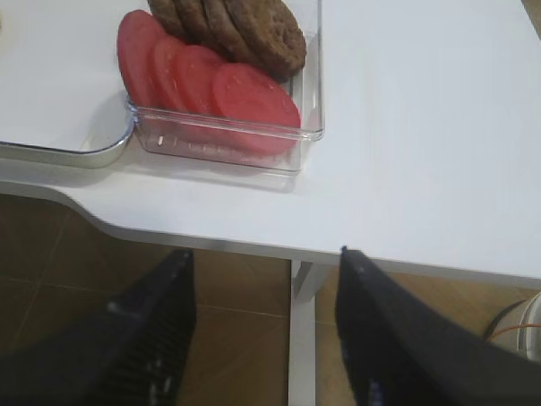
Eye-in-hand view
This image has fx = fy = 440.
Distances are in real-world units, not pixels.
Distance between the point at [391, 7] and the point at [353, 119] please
19.0 cm
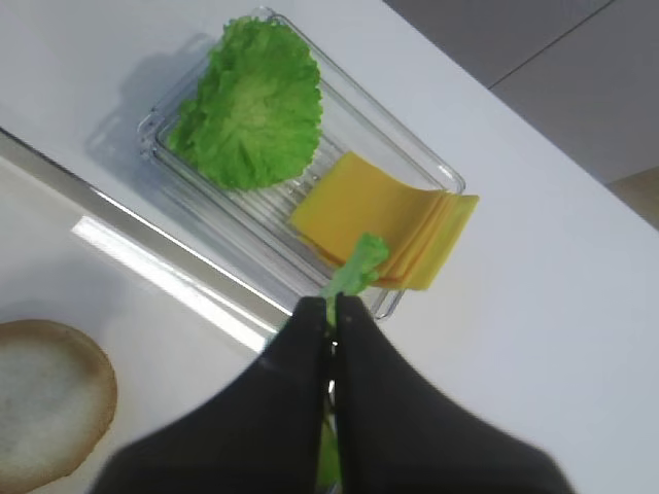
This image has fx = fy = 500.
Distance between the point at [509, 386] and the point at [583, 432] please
9.1 cm
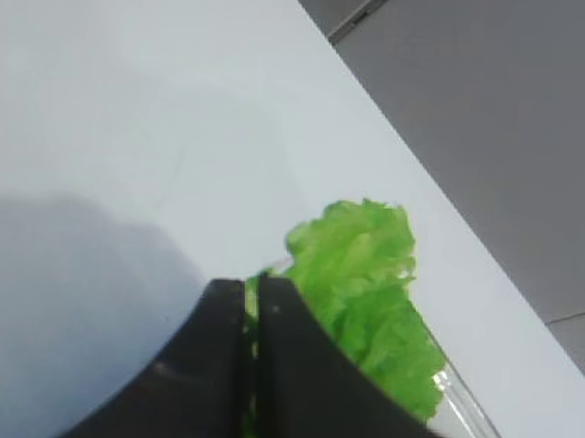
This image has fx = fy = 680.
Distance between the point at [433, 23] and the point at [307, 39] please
32.6 cm
